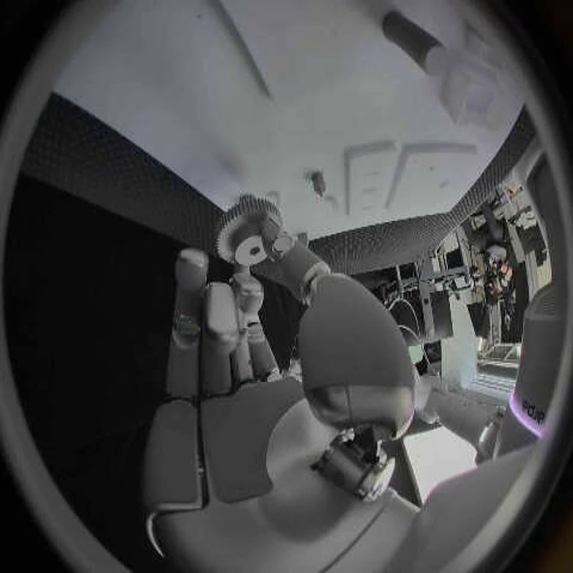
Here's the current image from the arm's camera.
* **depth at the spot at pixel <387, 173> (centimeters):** 14.4
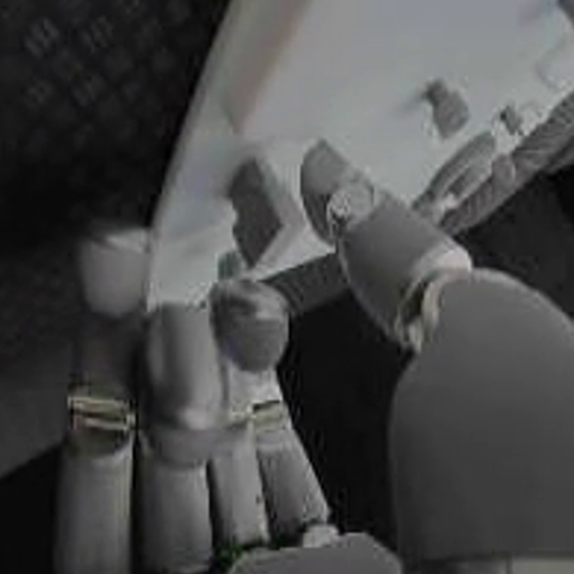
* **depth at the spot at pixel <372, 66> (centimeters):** 9.8
